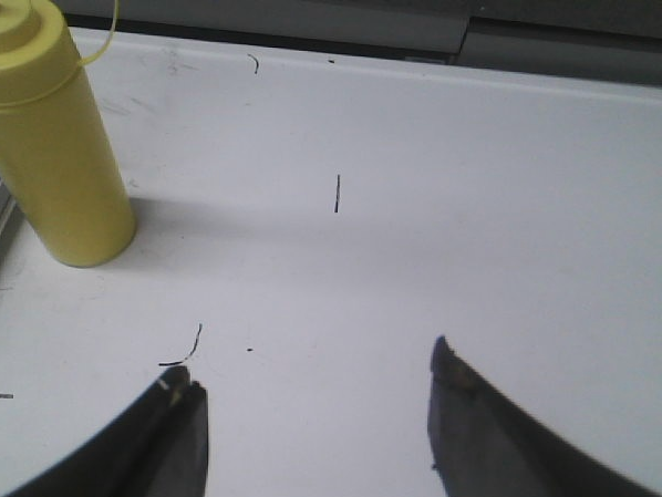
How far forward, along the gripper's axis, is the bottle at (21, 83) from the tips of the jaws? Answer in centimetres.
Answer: 16.0 cm.
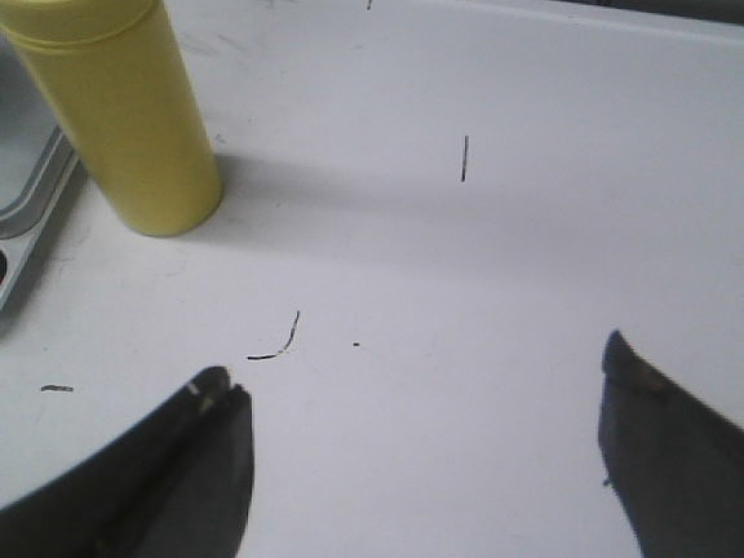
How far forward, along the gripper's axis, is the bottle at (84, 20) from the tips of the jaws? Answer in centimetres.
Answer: 14.8 cm.
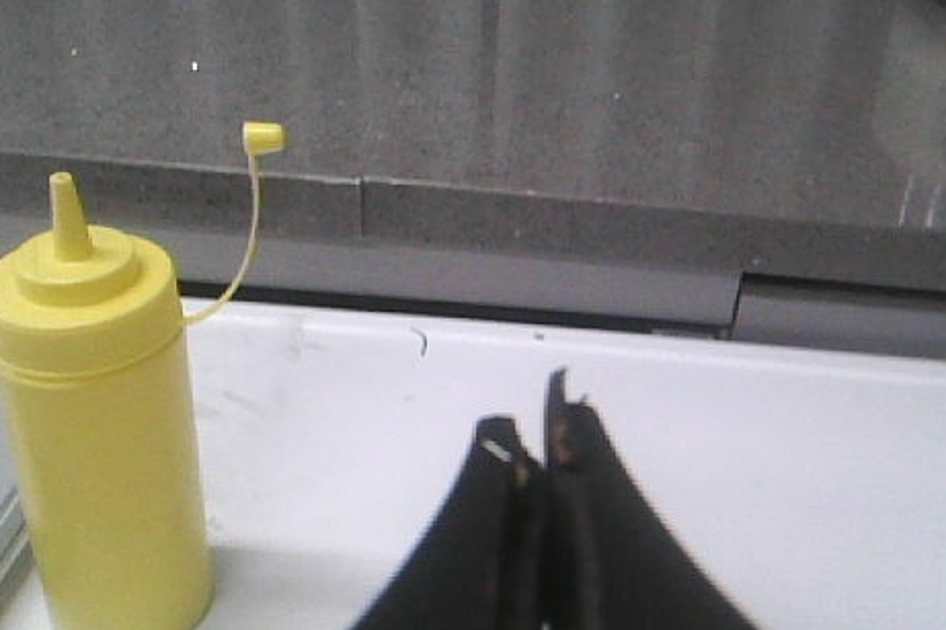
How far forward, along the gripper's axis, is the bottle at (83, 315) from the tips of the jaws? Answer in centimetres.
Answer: 19.4 cm.
